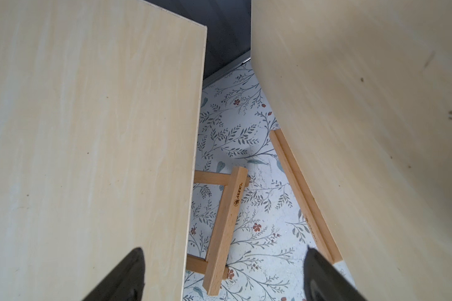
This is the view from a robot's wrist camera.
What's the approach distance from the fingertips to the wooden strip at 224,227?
About 181 millimetres

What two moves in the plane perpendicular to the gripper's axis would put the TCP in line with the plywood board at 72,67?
136 millimetres left, 62 millimetres up

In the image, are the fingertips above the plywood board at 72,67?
No

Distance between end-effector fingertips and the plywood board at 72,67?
About 195 millimetres

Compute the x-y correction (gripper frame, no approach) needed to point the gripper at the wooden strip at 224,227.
5 millimetres left, 177 millimetres down

